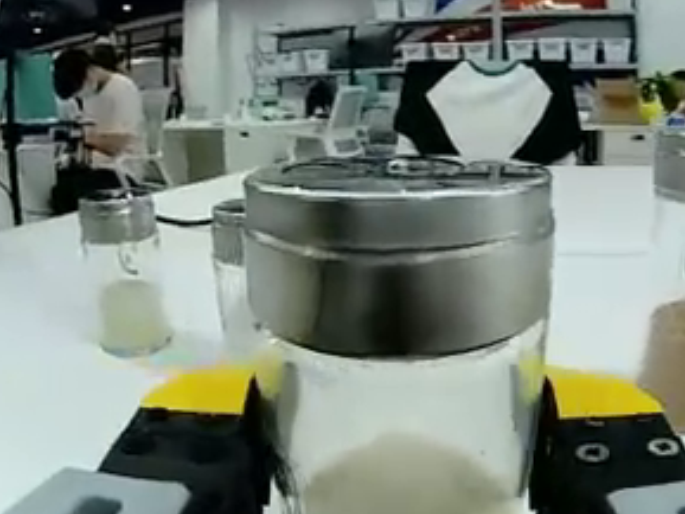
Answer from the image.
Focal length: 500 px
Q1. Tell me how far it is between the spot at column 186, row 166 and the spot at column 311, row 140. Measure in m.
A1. about 1.1 m

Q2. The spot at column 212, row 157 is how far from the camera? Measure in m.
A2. about 3.6 m

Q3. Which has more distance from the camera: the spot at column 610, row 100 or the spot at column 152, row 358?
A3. the spot at column 610, row 100

